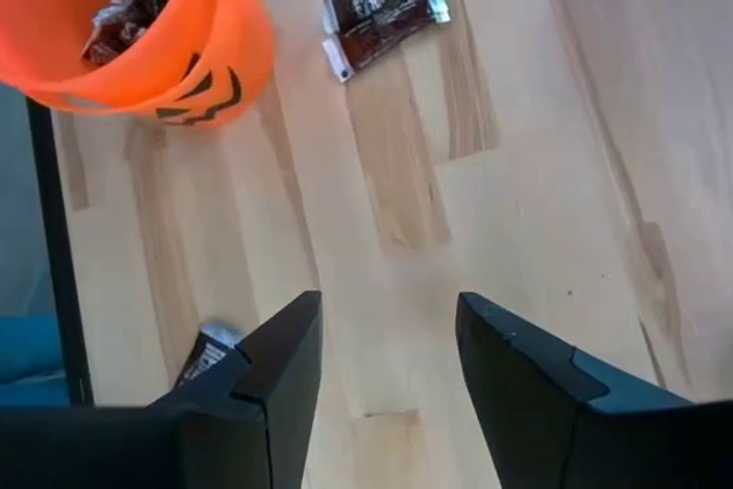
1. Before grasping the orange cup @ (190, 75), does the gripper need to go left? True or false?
True.
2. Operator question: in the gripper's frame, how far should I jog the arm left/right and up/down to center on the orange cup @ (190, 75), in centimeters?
9.5 centimeters left and 5.6 centimeters up.
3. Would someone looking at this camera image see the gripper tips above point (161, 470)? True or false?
True.
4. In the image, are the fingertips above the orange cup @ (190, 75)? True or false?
False.
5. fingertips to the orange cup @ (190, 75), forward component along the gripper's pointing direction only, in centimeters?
14.0 centimeters forward.
